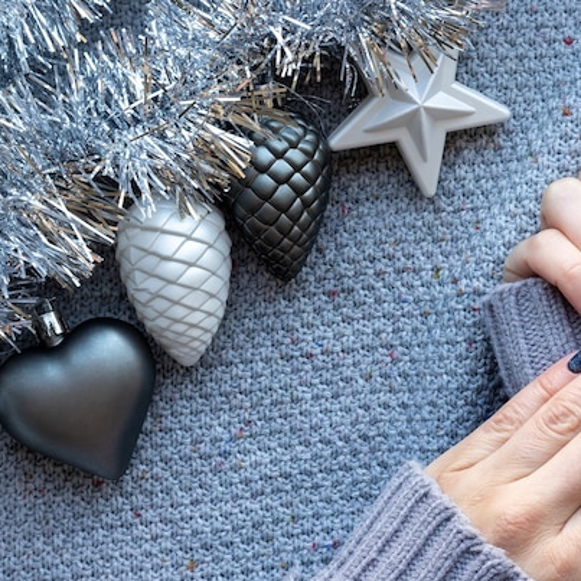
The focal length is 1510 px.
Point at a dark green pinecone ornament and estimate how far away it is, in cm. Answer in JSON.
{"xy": [283, 192], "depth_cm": 55.6}
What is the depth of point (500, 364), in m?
0.585
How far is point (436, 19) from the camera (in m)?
0.529
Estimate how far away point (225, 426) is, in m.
0.593
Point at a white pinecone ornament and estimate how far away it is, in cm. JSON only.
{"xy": [176, 274], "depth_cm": 55.4}
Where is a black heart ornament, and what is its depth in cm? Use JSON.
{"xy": [78, 392], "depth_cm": 56.1}
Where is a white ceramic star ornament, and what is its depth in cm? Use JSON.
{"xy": [418, 116], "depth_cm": 57.5}
